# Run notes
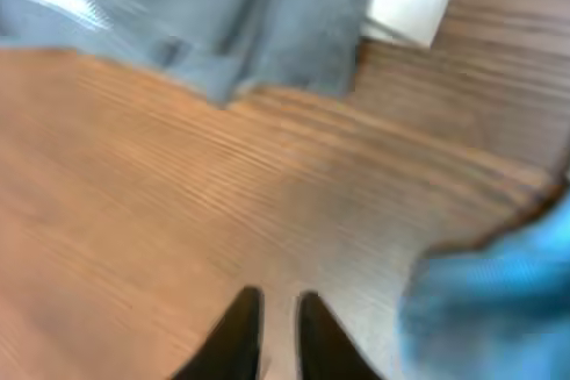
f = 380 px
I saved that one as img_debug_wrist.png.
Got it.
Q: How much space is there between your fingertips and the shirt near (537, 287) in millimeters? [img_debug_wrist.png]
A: 108
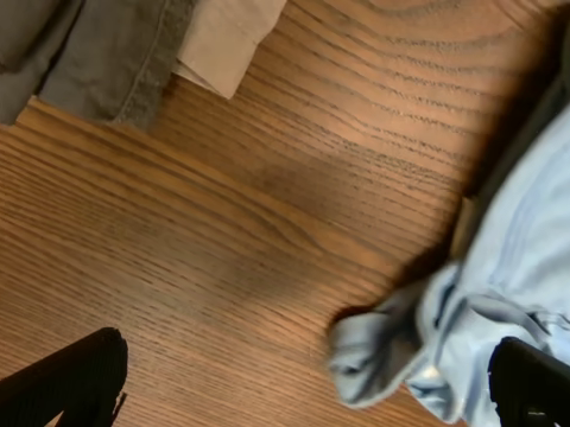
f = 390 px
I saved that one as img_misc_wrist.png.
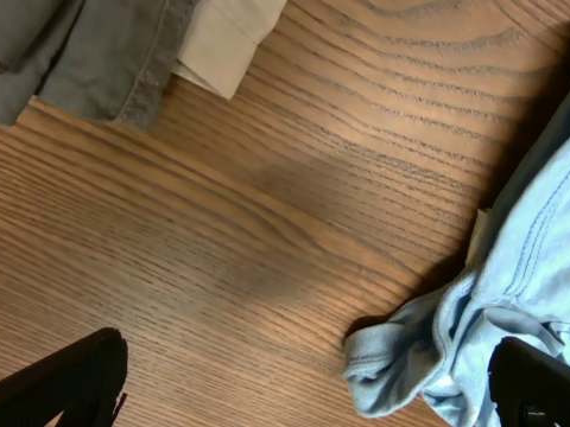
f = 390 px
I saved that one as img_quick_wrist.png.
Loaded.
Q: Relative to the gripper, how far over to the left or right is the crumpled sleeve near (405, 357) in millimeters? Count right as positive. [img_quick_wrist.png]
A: 50
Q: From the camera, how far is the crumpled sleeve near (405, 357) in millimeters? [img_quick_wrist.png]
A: 203
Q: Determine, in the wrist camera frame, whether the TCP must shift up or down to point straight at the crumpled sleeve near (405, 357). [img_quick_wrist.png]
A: down
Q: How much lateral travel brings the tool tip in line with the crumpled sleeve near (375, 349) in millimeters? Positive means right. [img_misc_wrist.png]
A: 36
